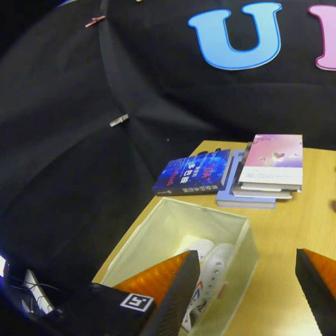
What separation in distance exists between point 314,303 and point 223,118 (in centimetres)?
79.6

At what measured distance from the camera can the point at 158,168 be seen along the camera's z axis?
1.146 m

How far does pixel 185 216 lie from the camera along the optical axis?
412 mm

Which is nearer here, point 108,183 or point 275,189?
point 275,189

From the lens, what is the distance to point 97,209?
3.066 ft

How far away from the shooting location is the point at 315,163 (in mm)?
500

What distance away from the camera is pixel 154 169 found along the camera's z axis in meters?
1.157

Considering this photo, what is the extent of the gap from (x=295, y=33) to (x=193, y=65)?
39.7 centimetres

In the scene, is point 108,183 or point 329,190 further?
point 108,183

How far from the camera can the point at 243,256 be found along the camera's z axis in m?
0.274

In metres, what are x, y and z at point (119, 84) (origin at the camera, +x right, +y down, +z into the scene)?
(-0.308, -0.495, 0.958)

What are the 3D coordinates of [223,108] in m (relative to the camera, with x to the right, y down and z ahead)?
(0.207, -0.276, 0.743)

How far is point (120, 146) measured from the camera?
104.7 centimetres

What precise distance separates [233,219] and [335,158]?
49.5 cm

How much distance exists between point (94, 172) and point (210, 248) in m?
0.737

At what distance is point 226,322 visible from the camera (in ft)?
0.829

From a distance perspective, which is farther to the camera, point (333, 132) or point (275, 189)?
point (333, 132)

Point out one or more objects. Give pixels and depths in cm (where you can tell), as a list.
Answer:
- dark blue book (193,174): 62.9 cm
- translucent pale storage box (232,237)
